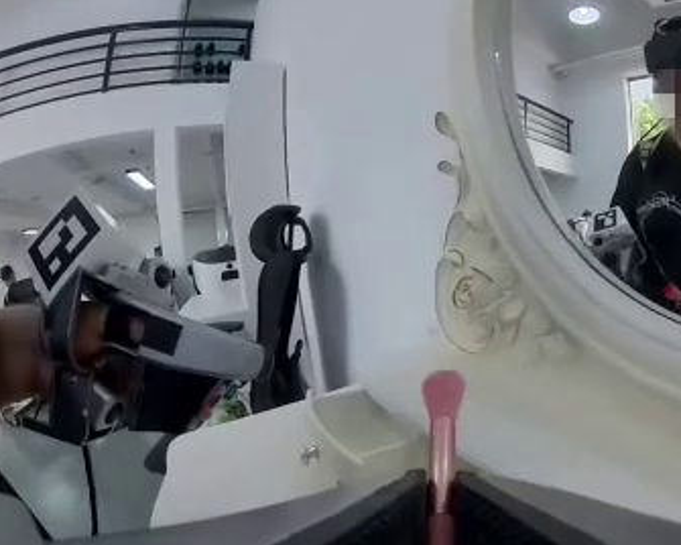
the brush distance from viewpoint = 3.4 inches
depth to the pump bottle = Not in view
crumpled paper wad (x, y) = No crumpled paper wad in this image
